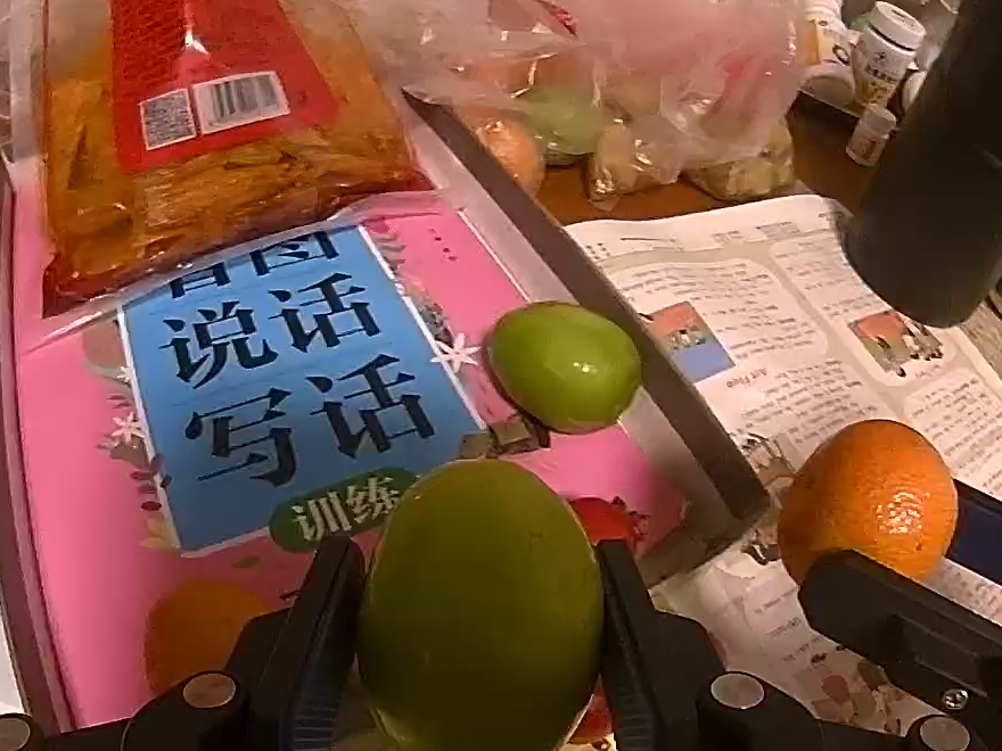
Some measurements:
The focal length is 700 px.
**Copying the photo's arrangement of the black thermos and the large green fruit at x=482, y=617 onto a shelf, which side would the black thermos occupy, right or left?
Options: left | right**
right

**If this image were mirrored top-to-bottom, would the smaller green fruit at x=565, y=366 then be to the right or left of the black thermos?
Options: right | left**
left

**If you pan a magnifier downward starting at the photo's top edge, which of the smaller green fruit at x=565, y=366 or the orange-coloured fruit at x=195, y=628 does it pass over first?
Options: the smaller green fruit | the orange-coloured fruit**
the smaller green fruit

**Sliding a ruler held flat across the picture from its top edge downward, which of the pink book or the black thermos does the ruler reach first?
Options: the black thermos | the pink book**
the black thermos

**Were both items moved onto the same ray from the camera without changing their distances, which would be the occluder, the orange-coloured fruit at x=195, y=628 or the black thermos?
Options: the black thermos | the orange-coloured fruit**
the orange-coloured fruit

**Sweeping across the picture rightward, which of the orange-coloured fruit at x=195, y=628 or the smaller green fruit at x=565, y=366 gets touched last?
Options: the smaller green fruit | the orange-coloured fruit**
the smaller green fruit

